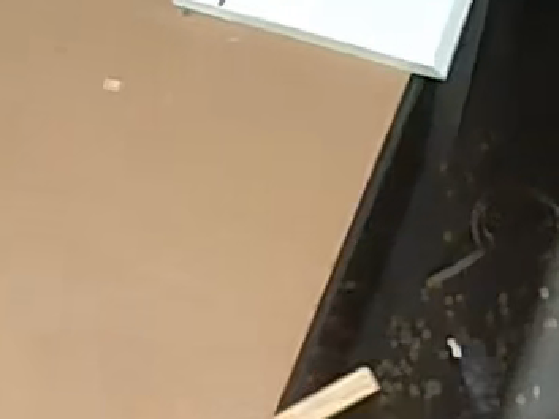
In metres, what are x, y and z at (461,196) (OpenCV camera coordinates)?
(0.283, -0.020, 1.511)

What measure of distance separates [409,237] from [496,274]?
0.142 metres

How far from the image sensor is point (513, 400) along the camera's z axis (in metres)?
1.386

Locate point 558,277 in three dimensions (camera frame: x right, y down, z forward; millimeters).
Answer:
(411, 100, 1438)

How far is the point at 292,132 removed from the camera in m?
0.603

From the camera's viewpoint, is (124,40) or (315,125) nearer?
(315,125)

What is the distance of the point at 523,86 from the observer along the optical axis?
5.197 ft

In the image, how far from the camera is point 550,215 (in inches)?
57.47

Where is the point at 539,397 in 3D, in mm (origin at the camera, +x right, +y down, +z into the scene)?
(366, 265, 1384)

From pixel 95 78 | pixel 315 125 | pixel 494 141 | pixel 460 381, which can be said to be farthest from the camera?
pixel 494 141

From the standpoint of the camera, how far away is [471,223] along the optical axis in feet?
4.893

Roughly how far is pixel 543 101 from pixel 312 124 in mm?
1050

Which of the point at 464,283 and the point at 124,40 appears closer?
the point at 124,40

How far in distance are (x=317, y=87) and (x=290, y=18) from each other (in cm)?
7.7

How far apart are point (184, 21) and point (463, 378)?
2.846 ft

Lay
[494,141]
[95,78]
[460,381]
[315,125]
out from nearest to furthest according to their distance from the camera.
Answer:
[315,125] → [95,78] → [460,381] → [494,141]

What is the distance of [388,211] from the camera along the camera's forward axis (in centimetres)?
149.6

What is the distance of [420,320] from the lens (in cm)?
143.8

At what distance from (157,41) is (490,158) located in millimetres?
937

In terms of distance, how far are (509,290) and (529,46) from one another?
1.404 ft

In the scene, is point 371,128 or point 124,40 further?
point 124,40

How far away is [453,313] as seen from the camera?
1439mm

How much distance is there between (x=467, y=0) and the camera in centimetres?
64.8
